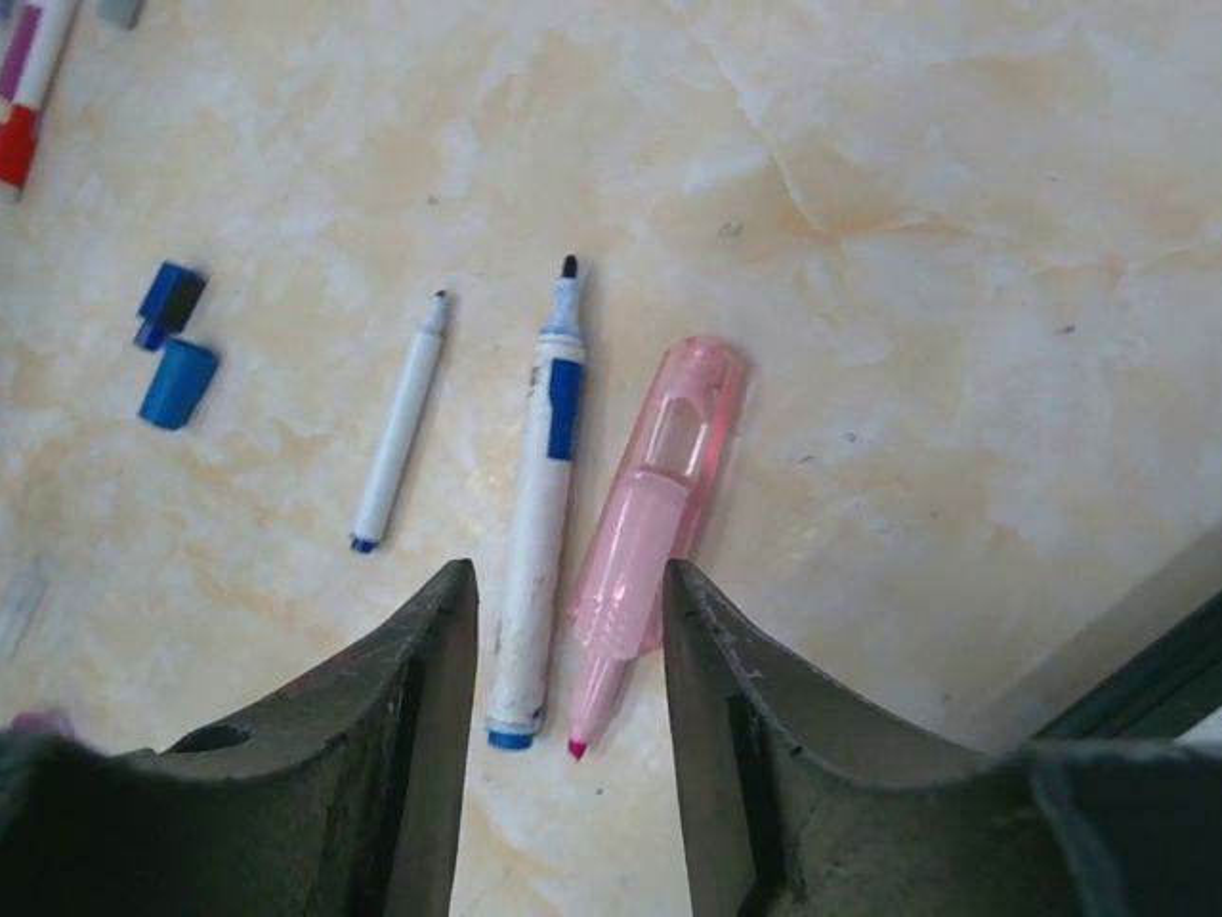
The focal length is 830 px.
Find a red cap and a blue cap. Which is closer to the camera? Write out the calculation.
Red cap: pixel (12, 144), depth ~ 34.5 cm
Blue cap: pixel (186, 371), depth ~ 29.0 cm
Comparison: 29.0 < 34.5
Closer: blue cap
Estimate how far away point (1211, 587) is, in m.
0.176
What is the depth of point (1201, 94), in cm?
18.5
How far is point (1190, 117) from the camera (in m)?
0.186
